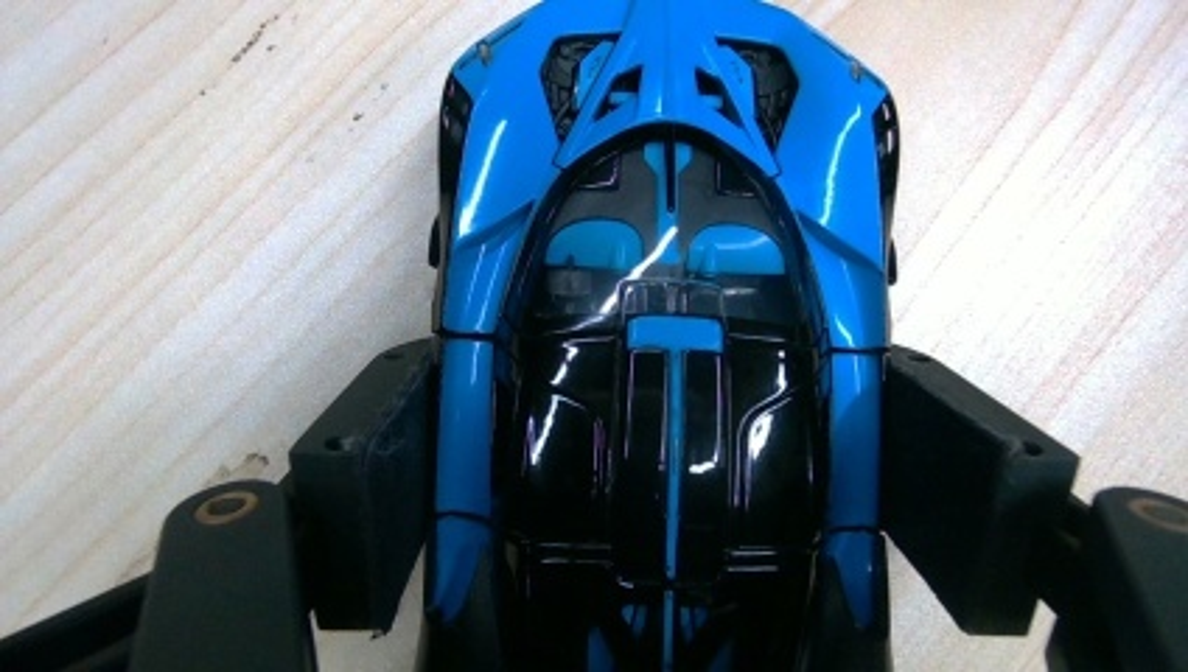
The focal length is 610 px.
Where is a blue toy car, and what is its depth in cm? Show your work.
Location: (662, 256)
Edge pixels: (434, 332), (885, 338)
Span in the image = sqrt((885 - 434)^2 + (338 - 332)^2) = 451 px
Real span ≈ 5.8 cm
Depth = focal length * real span / span in the image = 610 * 5.8 / 451 = 7.8 cm
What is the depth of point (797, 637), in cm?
7.3
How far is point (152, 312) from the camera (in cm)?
11.2
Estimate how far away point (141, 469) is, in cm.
10.9
